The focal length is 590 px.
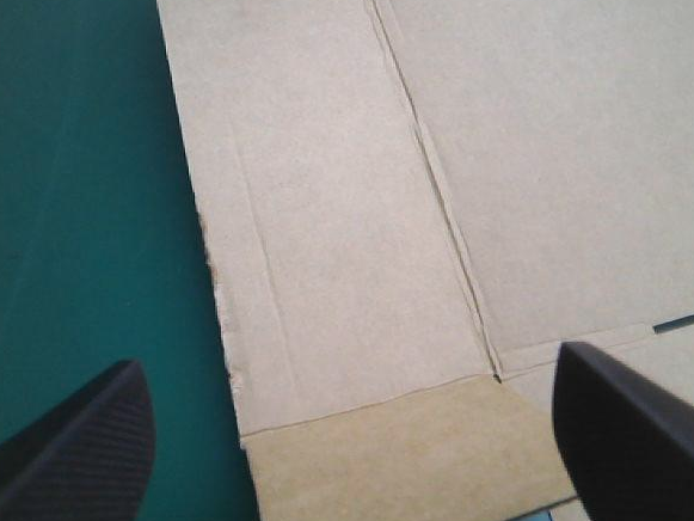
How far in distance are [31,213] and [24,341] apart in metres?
0.064

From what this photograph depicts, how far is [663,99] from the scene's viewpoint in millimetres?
271

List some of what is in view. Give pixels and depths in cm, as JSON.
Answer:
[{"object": "box", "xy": [325, 221], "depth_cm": 25.8}, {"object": "tabletop", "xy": [74, 161], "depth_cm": 28.7}]

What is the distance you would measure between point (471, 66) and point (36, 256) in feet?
0.730

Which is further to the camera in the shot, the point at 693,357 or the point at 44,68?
the point at 44,68

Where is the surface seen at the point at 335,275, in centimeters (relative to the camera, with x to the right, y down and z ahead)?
(-0.5, 0.6, 24.6)

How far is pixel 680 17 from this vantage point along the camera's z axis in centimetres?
29.0

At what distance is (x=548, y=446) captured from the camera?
7.89 inches

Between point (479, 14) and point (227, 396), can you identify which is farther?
point (479, 14)

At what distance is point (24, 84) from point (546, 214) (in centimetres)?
27.3

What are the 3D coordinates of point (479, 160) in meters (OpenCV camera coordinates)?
(0.060, -0.045, 0.266)

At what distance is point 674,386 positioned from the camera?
21.9 centimetres

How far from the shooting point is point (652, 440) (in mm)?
86

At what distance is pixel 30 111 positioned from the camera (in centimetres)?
30.4

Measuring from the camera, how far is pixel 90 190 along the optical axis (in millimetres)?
279

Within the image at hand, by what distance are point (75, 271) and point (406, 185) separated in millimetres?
151

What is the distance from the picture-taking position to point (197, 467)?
0.724 ft
